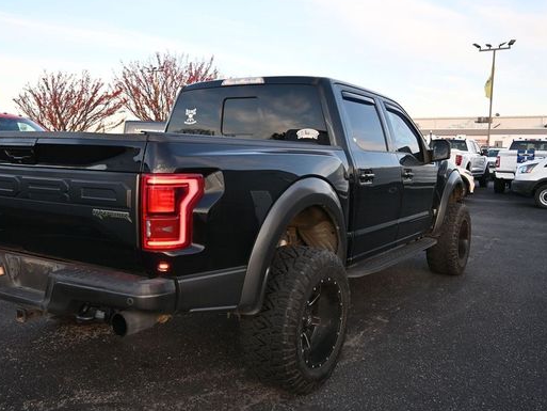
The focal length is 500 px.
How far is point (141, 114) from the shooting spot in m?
25.3

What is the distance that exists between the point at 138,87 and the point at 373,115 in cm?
2290

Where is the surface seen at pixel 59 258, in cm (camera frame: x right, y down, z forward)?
(-110, 27, 256)

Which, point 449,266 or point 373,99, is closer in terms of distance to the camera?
point 373,99

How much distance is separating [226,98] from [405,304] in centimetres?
243

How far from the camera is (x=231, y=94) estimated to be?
12.7 feet

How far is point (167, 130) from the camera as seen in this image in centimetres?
421

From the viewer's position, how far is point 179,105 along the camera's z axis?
4218 millimetres

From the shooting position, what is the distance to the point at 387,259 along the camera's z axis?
3.98 m

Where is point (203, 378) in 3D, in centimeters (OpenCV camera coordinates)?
(-43, 105, 301)

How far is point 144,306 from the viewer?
2.14 m

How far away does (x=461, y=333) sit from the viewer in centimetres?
383

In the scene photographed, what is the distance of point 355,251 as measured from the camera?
3.66 meters

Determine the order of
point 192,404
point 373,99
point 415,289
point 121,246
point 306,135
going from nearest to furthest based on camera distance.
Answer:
point 121,246
point 192,404
point 306,135
point 373,99
point 415,289

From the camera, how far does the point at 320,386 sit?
2922mm

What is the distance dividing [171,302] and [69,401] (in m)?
1.05

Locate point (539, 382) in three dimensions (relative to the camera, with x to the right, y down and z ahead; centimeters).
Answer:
(163, 109, 303)

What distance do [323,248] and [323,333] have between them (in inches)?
21.8

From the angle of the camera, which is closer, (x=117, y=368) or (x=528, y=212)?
(x=117, y=368)

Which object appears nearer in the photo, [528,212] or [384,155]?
[384,155]

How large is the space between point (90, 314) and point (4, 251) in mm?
740

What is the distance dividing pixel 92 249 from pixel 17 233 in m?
0.58

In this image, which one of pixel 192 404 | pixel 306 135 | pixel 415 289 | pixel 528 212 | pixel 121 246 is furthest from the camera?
pixel 528 212
